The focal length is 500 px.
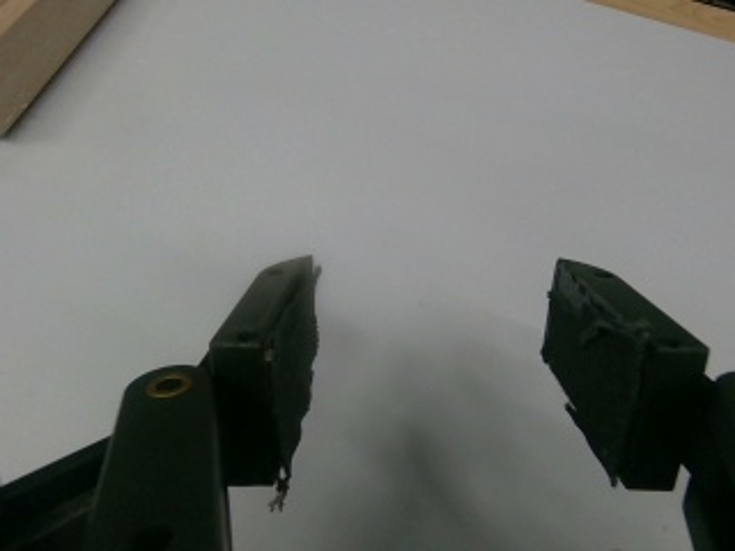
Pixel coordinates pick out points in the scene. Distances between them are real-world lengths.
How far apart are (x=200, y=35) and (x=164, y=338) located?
163 mm

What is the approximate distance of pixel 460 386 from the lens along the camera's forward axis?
0.463 feet

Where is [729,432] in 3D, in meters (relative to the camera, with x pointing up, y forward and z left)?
(-0.019, 0.059, -0.044)

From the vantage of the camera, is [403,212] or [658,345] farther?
[403,212]

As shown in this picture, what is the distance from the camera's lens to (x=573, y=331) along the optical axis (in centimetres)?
8.8

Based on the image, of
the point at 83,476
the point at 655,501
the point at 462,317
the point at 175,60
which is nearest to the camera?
the point at 83,476

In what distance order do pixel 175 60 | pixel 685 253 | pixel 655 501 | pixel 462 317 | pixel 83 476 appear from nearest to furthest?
pixel 83 476, pixel 655 501, pixel 462 317, pixel 685 253, pixel 175 60

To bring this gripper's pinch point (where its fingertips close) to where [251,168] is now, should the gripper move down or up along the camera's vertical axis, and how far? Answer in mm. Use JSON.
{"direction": "up", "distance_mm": 46}

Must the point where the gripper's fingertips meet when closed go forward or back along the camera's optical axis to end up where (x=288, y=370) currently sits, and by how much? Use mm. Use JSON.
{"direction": "back", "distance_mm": 33}

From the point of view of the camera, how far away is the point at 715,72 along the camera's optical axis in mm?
257

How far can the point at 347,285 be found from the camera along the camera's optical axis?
159mm

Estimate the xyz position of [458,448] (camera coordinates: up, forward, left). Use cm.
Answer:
(-4.6, 13.1, -2.4)

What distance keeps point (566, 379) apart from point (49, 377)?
130mm

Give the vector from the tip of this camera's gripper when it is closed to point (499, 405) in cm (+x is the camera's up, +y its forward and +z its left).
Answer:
(-3.0, 2.7, -2.5)

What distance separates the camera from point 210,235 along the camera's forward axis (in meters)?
0.167

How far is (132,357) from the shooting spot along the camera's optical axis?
0.460 feet

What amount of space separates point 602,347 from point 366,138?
0.479ft

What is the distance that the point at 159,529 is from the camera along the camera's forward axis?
48 mm

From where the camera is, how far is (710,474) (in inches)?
2.46

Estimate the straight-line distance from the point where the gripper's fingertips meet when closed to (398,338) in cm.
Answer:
3.9

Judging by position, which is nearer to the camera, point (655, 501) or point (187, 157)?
point (655, 501)

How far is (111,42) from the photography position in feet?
0.753

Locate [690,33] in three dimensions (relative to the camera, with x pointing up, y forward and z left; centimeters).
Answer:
(14.0, 28.0, -18.6)

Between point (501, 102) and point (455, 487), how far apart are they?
170 millimetres

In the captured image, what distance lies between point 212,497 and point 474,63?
239 mm

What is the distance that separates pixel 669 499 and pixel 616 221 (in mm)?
103
